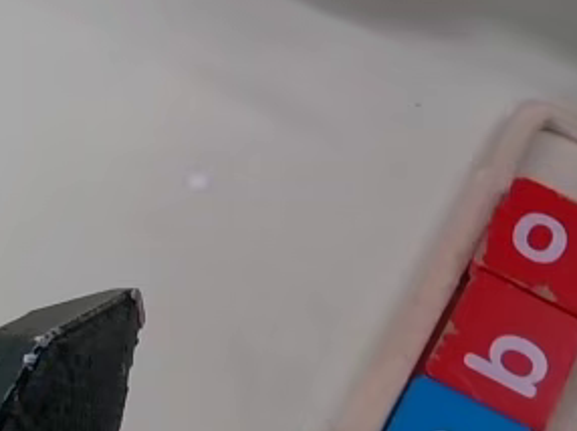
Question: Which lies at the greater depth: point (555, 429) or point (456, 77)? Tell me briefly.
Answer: Between point (456, 77) and point (555, 429), the one that lies farther from the camera is point (456, 77).

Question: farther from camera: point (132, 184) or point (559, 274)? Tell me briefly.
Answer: Comparing point (559, 274) and point (132, 184), the more distant object is point (132, 184).

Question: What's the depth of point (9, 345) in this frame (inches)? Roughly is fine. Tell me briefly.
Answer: Along the camera's viewing axis, point (9, 345) is 3 inches out.

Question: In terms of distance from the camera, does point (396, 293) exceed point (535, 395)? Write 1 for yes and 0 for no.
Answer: 1

